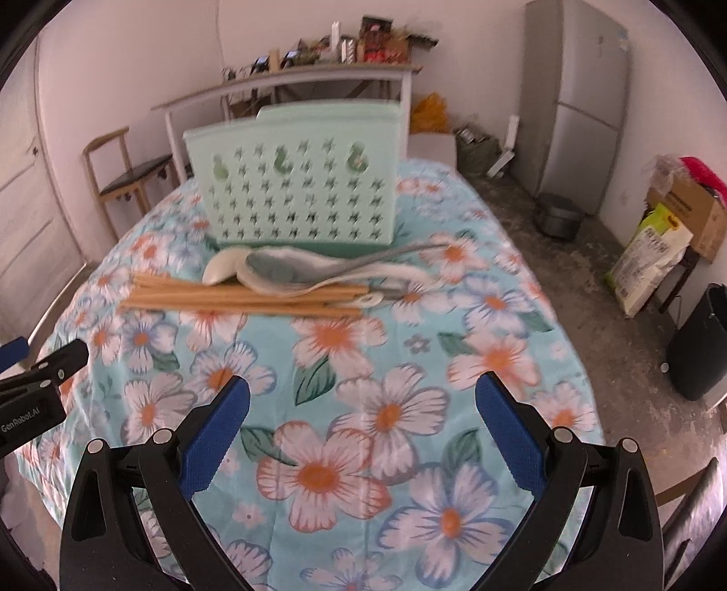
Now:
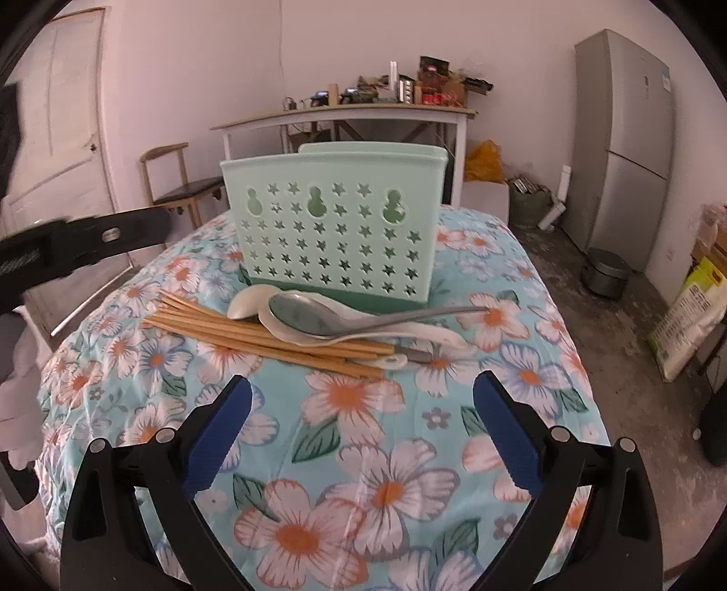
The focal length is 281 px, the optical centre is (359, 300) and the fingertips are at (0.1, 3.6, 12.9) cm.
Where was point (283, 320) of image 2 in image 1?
[261, 276]
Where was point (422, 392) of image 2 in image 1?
[400, 323]
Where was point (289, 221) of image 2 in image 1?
[256, 183]
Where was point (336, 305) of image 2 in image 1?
[308, 255]
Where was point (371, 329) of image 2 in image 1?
[343, 273]
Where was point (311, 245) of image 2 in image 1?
[278, 203]
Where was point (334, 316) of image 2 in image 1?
[308, 265]
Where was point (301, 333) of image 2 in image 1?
[280, 285]
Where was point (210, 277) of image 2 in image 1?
[178, 250]
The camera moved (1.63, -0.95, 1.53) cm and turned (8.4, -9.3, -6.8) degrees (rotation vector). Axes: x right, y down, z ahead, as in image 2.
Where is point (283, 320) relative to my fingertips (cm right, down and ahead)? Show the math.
In image 1: (261, 276)
Lens distortion: small
With the camera's turn undone = (261, 276) rotated by (-8.4, 9.3, 6.8) degrees = (311, 309)
Disparity in x = 311 - 283 = 28 px
Pixels from centre = 311 - 359 = -48 px
Depth = (focal length · move right - pixels from centre · move ahead) / disparity = (281 · 1.63 - (-48) · 1.53) / 28 = (458.03 - (-73.44)) / 28 = 531.47 / 28 = 19.0 cm
Right of the camera ≈ -5.3 cm
Down from the camera ≈ 1.4 cm
From the fingertips = (right, down, depth) - fingertips = (-5.3, 1.4, 19.0) - (0.1, 3.6, 12.9) = (-5.4, -2.2, 6.1) cm
Between the fingers? no
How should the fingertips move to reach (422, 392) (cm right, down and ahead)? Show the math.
In image 1: (400, 323)
Lens distortion: too large to triangulate
Estimated depth ≈ 17.8 cm
Right of the camera ≈ 4.2 cm
Down from the camera ≈ 6.1 cm
From the fingertips = (right, down, depth) - fingertips = (4.2, 6.1, 17.8) - (0.1, 3.6, 12.9) = (4.1, 2.5, 4.9) cm
Between the fingers? no
